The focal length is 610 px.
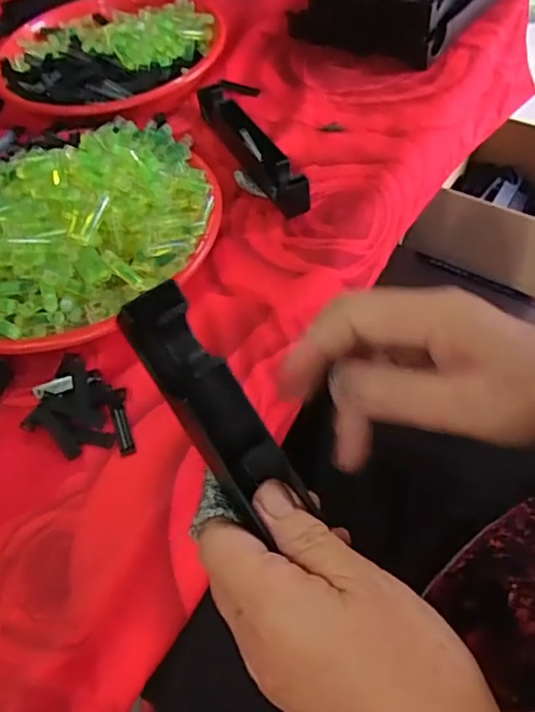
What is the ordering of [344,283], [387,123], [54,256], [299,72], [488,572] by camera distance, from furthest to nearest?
[299,72]
[387,123]
[344,283]
[54,256]
[488,572]

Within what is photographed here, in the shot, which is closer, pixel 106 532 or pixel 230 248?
pixel 106 532

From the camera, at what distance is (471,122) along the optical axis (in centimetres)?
70.7

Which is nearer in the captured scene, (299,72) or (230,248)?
(230,248)

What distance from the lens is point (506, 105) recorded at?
77.6 centimetres

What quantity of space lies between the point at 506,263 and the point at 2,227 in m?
0.791

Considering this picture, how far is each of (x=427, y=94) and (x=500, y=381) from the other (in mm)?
457

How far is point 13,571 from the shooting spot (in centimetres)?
35.8

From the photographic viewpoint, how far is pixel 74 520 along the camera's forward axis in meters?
0.371

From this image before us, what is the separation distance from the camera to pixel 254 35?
68.1cm

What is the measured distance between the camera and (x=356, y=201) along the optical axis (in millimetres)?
514

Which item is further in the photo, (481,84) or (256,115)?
(481,84)

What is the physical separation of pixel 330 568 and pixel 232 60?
59.1 centimetres

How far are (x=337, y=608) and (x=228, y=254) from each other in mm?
329

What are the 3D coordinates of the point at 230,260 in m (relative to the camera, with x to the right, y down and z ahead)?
(-0.029, -0.076, 0.482)

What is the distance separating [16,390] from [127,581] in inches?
6.64

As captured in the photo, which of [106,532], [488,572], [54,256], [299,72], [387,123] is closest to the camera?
[488,572]

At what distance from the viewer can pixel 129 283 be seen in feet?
1.454

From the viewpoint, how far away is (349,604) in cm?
20.8

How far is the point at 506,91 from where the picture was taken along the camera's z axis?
29.90 inches

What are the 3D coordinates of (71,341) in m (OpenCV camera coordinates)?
(-0.138, -0.010, 0.429)

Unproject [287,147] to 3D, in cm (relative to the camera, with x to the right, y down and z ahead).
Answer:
(1.9, -19.4, 56.6)

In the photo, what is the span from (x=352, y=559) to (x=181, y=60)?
58.0cm
